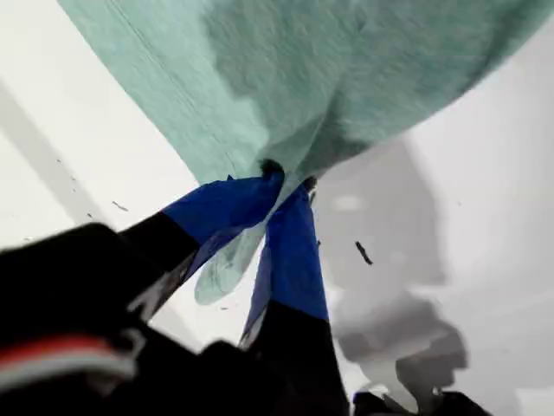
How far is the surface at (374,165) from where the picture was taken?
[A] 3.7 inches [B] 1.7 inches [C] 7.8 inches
C
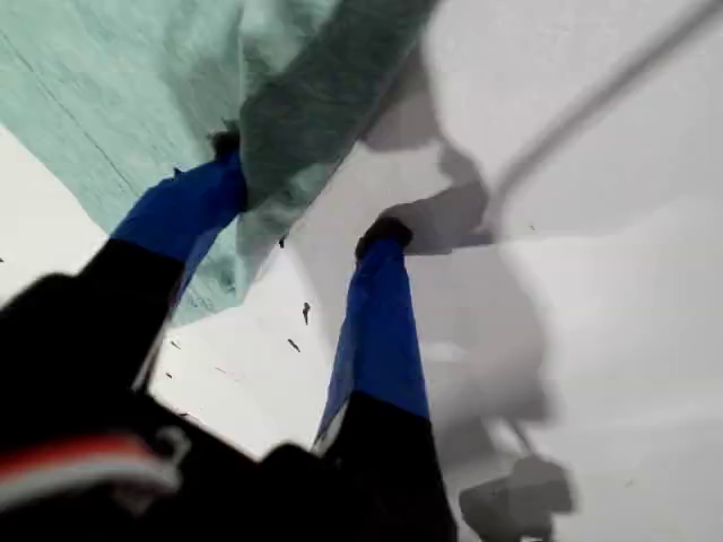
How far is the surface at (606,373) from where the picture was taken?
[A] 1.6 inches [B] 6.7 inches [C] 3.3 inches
B
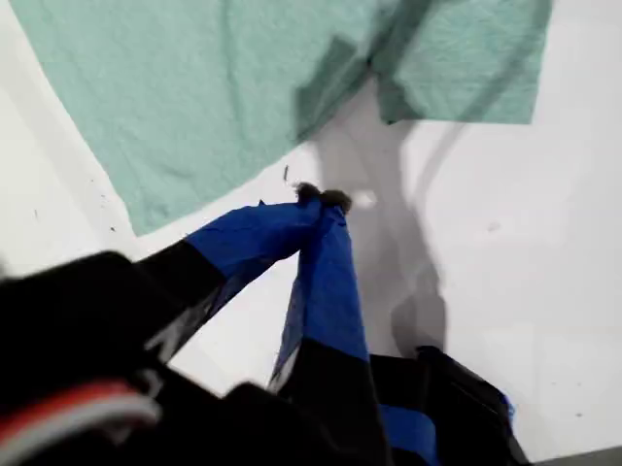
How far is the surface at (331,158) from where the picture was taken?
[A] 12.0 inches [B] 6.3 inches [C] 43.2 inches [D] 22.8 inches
A
